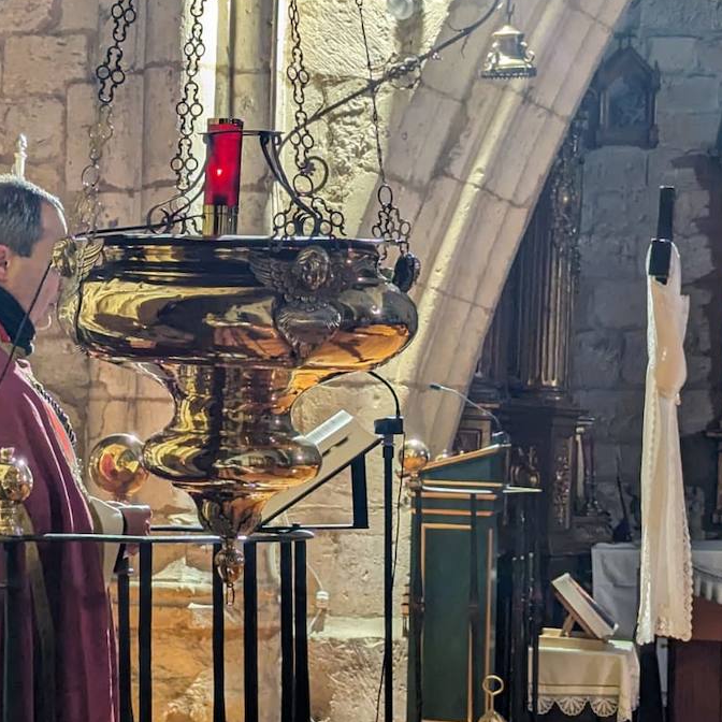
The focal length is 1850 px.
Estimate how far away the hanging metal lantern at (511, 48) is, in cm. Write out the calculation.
Endpoints: (509, 23), (509, 79)
Real span: about 17.1 cm
Span in the image = 79 - 23 = 56 px
Depth = focal length * real span / span in the image = 1850 * 17.1 / 56 = 564.9 cm
